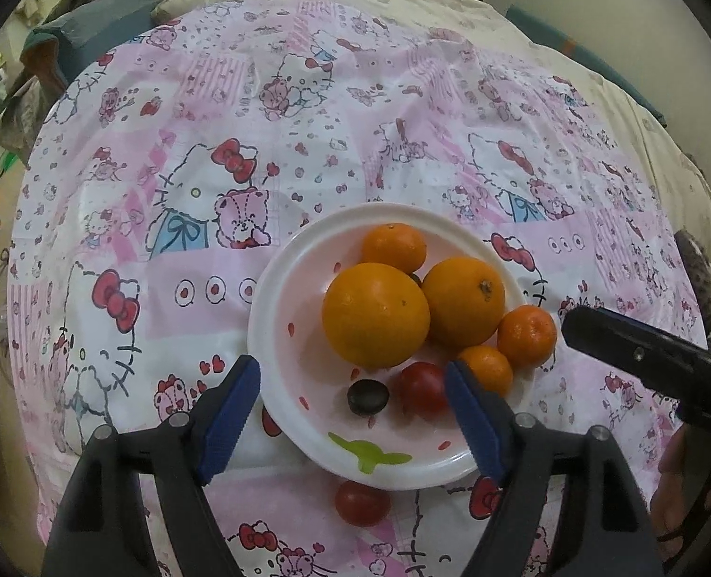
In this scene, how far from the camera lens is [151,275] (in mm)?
168

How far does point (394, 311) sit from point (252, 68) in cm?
37.8

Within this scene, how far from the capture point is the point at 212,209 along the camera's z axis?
0.199 m

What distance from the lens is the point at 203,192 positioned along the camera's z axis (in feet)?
0.670

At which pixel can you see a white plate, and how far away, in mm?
[274,284], 177 mm

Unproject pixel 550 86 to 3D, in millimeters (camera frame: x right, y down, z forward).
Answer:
(494, -503, 471)

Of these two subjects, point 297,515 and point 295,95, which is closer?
point 297,515

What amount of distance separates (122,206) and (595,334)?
12.42 inches

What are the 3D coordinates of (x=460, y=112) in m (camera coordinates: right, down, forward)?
(0.145, -0.241, 0.327)

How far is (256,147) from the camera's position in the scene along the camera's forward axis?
0.235m

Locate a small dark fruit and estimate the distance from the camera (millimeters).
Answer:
[367,396], 163 millimeters

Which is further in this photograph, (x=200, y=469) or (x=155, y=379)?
(x=155, y=379)

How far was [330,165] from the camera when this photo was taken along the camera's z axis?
0.230 meters

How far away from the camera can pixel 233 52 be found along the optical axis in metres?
0.296

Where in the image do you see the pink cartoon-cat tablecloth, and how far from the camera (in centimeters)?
(198, 138), 23.7 centimeters

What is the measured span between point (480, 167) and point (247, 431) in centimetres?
32.5

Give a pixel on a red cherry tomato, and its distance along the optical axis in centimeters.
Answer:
(363,502), 13.0 centimeters

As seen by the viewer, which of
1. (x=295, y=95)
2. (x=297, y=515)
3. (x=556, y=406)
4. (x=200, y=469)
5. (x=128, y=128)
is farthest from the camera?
(x=295, y=95)

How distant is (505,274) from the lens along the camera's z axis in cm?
20.8

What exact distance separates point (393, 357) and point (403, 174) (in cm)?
17.5

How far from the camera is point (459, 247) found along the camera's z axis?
8.67 inches
